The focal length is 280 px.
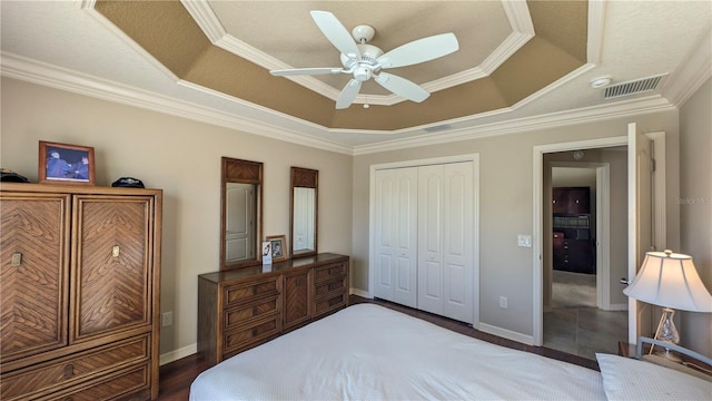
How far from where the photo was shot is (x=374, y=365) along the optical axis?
1.52 m

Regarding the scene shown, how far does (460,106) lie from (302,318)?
291 cm

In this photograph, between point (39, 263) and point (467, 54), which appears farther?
point (467, 54)

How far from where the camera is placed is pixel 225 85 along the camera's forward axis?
2.46m

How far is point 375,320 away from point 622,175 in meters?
4.20

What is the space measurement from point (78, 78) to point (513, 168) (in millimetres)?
4004

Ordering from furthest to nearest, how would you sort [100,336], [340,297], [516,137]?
[340,297] → [516,137] → [100,336]

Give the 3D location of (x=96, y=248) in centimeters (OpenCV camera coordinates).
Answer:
(-173, 32, 188)

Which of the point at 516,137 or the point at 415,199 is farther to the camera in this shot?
the point at 415,199

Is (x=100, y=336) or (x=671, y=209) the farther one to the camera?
(x=671, y=209)

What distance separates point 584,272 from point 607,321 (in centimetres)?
311

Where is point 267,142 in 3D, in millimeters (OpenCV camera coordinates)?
(-1072, -708, 3422)

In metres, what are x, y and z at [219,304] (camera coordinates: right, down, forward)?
(-1.21, 0.92, 2.50)

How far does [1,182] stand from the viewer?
1.64 meters

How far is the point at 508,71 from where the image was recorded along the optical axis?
2.38m

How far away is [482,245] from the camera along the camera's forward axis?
336 cm

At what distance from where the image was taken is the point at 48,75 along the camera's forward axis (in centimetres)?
200

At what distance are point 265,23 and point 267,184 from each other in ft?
6.21

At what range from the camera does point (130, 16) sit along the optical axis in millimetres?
1619

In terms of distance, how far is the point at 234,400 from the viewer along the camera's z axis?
4.04 ft

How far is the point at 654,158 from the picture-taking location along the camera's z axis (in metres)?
2.41

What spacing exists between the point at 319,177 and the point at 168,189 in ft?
6.32

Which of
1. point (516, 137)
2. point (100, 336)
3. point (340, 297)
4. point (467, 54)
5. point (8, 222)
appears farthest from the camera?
point (340, 297)
